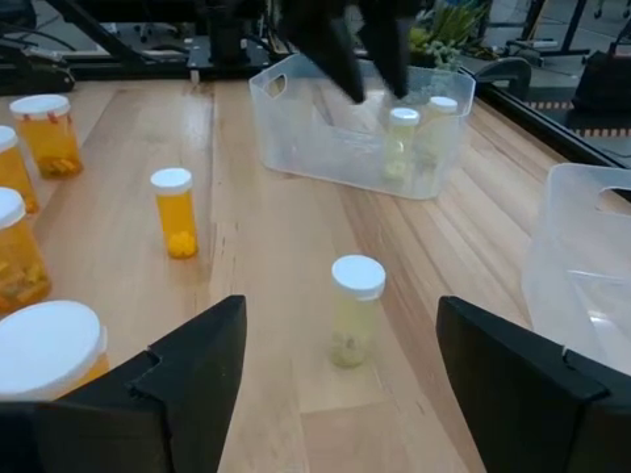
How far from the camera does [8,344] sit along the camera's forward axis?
16.3 centimetres

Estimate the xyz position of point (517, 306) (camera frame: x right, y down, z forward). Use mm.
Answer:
(139, 48, 294)

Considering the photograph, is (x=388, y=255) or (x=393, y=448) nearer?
(x=393, y=448)

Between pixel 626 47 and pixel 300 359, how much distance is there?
14.674ft

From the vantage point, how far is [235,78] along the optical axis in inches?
26.94

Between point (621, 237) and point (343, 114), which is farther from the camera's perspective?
point (343, 114)

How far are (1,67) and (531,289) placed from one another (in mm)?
705

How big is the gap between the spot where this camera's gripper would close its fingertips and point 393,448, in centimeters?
13.4

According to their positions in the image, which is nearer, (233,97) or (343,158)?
(343,158)

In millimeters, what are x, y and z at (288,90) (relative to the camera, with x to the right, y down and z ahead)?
(-31, -167, 486)

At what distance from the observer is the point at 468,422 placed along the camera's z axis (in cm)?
9.1

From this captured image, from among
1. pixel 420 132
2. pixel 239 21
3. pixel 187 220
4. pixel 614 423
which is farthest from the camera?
pixel 239 21

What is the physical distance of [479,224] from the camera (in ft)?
1.230

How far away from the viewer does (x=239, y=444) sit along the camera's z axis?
0.676ft

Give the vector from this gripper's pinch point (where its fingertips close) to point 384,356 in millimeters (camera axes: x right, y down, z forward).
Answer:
(33, 52, 145)

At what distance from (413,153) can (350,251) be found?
119 millimetres

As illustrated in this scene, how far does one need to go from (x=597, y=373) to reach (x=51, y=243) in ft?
1.162

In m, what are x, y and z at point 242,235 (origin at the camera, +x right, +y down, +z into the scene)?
(-0.059, 0.000, 0.344)

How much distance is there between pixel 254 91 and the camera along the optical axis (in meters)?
0.393

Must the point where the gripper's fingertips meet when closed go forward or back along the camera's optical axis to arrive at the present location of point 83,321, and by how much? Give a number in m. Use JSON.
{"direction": "forward", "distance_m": 0.066}

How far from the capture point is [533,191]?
0.430 metres

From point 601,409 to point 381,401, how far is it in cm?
18.5

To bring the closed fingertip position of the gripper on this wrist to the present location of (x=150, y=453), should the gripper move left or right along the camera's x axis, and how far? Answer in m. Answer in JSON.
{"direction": "left", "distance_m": 0.029}

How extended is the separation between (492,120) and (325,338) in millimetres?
463

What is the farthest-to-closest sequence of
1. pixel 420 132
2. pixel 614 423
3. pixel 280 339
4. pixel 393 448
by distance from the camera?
pixel 420 132 > pixel 280 339 > pixel 393 448 > pixel 614 423

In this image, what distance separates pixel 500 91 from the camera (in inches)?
25.11

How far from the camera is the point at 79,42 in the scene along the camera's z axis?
706mm
